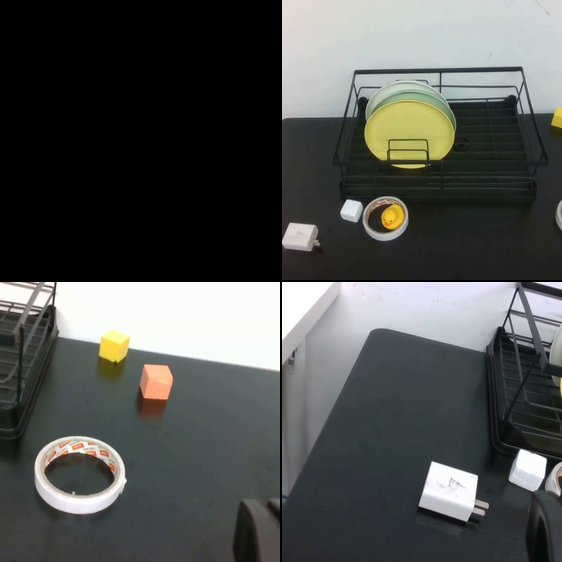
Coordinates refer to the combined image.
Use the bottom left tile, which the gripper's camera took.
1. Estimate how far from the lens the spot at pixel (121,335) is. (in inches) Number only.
23.7
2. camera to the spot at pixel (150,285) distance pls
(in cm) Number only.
60.6
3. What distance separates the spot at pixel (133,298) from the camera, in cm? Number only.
61.5
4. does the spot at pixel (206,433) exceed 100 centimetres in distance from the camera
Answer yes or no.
No.
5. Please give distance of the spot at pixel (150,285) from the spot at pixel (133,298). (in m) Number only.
0.034
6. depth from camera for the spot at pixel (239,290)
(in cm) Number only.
62.2
